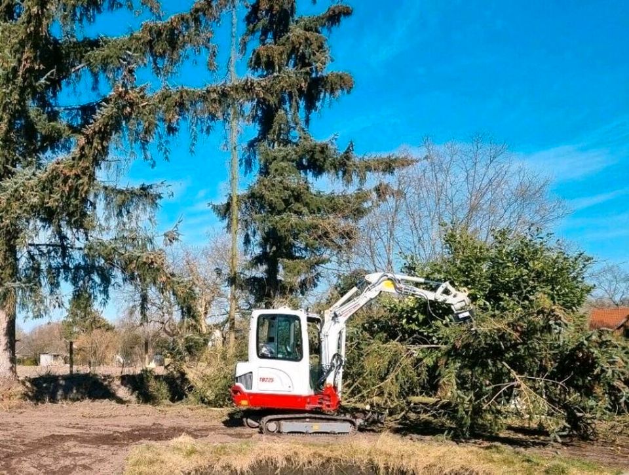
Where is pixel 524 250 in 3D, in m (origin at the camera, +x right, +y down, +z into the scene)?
(3.92, 0.24, 12.05)

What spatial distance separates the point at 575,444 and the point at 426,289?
3.82 metres

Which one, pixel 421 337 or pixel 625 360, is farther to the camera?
pixel 421 337

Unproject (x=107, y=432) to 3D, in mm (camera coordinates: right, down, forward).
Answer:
(-3763, 3531, 11703)

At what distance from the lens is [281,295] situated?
20438 millimetres

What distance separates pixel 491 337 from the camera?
9.97m

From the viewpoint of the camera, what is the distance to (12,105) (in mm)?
13648

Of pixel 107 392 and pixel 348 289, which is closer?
pixel 348 289

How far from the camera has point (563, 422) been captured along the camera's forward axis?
9.70 metres

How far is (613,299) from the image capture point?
2036 inches

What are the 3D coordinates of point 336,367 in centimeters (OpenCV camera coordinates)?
(39, 233, 1160)

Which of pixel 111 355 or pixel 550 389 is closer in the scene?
pixel 550 389

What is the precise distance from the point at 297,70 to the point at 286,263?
590 centimetres

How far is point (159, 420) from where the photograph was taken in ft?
44.4

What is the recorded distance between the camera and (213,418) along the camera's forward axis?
1427cm

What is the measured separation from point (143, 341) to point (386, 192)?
1435 centimetres

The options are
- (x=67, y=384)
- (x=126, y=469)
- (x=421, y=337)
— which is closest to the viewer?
(x=126, y=469)

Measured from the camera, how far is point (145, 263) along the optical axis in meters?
14.4

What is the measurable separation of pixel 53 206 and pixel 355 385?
276 inches

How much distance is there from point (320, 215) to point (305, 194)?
0.80 metres

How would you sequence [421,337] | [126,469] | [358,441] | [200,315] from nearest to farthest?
[126,469] → [358,441] → [421,337] → [200,315]

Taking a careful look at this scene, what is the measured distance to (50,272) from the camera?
607 inches

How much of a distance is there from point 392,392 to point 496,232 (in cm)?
379
